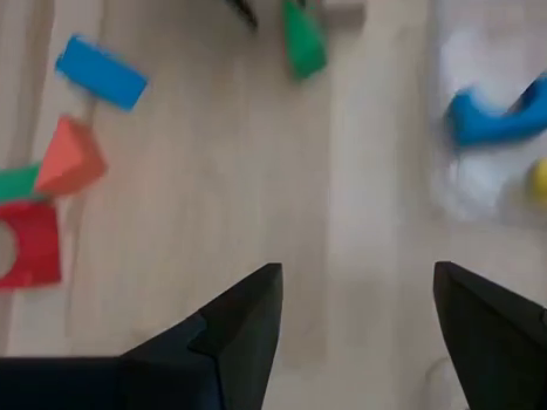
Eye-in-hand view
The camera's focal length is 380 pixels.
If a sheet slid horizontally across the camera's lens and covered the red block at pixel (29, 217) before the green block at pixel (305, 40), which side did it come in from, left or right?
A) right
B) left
B)
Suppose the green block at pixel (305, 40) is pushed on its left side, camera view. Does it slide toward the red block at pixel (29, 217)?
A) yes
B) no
B)
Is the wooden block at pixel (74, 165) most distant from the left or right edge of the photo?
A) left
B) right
B)
